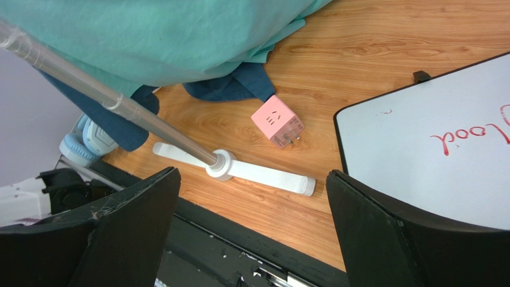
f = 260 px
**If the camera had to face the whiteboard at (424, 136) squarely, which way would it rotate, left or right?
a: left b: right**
b

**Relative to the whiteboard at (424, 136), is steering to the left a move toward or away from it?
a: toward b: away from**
b

